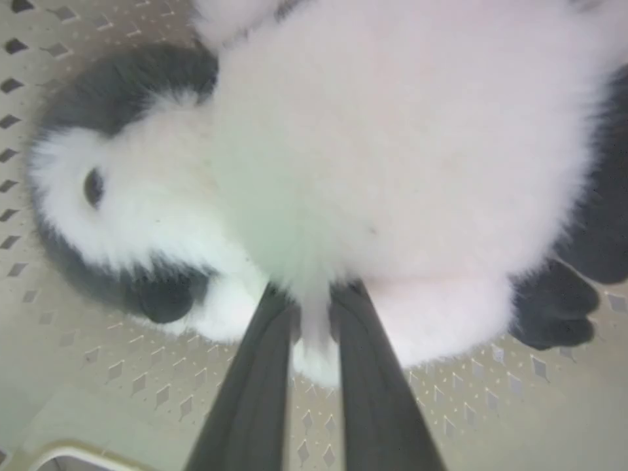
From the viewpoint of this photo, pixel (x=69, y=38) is 0.108 m away.
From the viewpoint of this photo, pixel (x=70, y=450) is 0.125 m away.
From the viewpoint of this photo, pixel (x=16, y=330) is 0.132 m away.
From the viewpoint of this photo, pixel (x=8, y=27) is 0.092 m away.
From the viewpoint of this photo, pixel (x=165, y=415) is 0.155 m away.
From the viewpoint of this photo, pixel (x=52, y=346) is 0.141 m away.
